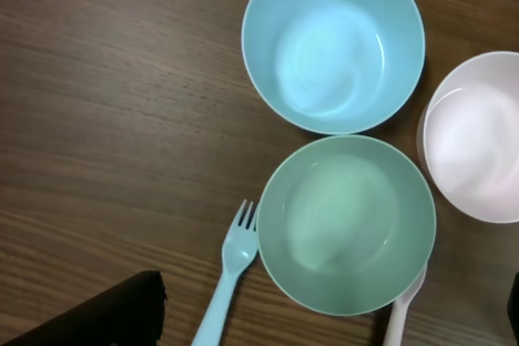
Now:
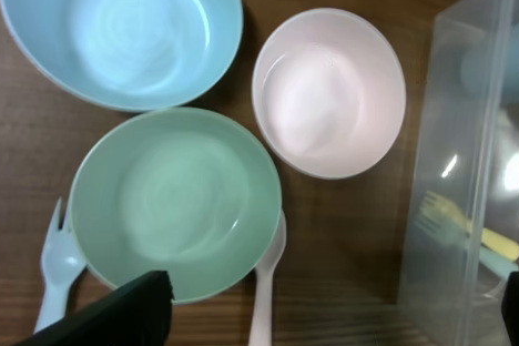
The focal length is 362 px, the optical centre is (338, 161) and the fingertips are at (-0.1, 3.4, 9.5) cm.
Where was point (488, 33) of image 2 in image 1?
out of view
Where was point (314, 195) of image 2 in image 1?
[458, 234]
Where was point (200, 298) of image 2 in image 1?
[346, 315]
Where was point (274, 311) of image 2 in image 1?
[402, 343]
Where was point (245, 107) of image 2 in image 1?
[407, 138]
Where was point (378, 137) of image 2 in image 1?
out of view
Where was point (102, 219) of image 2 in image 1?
[273, 222]
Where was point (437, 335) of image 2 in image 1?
out of view
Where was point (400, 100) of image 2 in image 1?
out of view
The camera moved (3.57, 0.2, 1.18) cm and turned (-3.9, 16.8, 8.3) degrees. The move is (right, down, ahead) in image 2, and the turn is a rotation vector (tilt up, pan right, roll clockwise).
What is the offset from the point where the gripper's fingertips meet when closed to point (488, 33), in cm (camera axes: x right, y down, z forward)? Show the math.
Match in image 1: out of view, so can't triangulate
Depth ≈ 26.5 cm
Right of the camera ≈ 11.1 cm
Down from the camera ≈ -9.5 cm
From the fingertips = (right, down, depth) − fingertips = (11.1, -9.5, 26.5) − (-0.1, 3.4, 9.5) = (11.2, -12.9, 17.0) cm
Between the fingers? no
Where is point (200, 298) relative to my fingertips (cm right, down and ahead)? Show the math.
Match in image 1: (346, 315)
Lens distortion: small
Corrected for the turn = (346, 315) rotated by (3.9, -16.8, -8.3) degrees = (260, 295)
Shift in x = 260 − 200 = 60 px
Pixels from centre = 260 − 338 = -78 px
Depth = (focal length × move right − pixels from centre × move ahead) / shift = (362 × 3.57 − (-78) × 1.18) / 60 = (1292.34 − (-92.04)) / 60 = 1384.38 / 60 = 23.1 cm
Right of the camera ≈ -8.9 cm
Down from the camera ≈ 8.8 cm
From the fingertips = (right, down, depth) − fingertips = (-8.9, 8.8, 23.1) − (-0.1, 3.4, 9.5) = (-8.8, 5.4, 13.6) cm
Between the fingers? no
